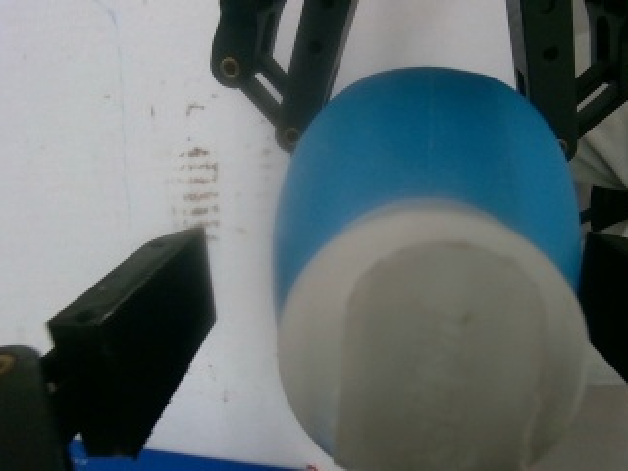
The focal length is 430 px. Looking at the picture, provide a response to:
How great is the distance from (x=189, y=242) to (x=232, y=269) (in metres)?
0.26

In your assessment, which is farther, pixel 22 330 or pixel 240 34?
pixel 22 330

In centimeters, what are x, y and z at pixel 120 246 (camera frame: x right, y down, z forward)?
(-15.7, 0.9, 36.1)

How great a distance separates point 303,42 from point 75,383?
0.281 feet

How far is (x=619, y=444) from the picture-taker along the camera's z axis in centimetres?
92.2

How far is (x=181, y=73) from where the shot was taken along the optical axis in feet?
1.07

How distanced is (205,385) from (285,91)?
31.2cm

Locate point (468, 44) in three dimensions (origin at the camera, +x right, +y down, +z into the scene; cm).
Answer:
(10.5, -13.0, 28.2)

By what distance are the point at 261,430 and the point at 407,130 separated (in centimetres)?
34.9

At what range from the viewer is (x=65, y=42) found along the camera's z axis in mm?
343

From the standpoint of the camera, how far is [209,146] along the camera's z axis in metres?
0.33

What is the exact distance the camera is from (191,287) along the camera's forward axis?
91 mm

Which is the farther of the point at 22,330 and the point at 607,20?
the point at 22,330

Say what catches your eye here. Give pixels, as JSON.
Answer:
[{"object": "white cap", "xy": [434, 344]}]

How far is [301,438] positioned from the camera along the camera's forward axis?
1.159 feet

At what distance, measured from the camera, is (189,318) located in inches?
3.59

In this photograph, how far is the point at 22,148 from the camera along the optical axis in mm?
366

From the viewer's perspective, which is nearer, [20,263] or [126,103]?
[126,103]
